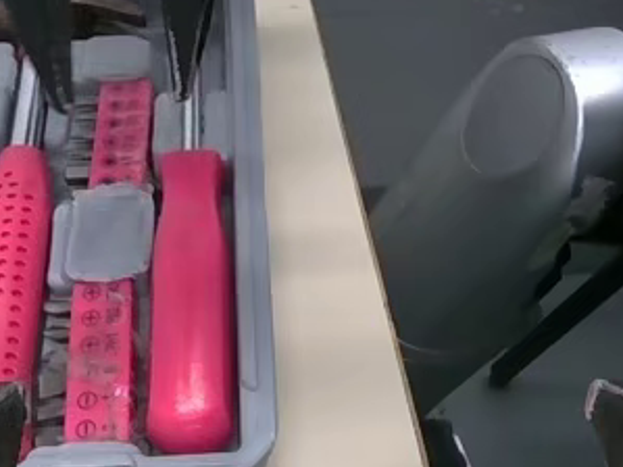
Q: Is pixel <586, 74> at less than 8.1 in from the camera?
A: Nope.
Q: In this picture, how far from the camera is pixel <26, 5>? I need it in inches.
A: 6.8
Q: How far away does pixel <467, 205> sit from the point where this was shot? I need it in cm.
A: 39.3
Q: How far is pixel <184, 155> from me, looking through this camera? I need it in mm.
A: 240
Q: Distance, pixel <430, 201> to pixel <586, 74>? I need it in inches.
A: 3.6
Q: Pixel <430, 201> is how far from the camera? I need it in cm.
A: 41.2
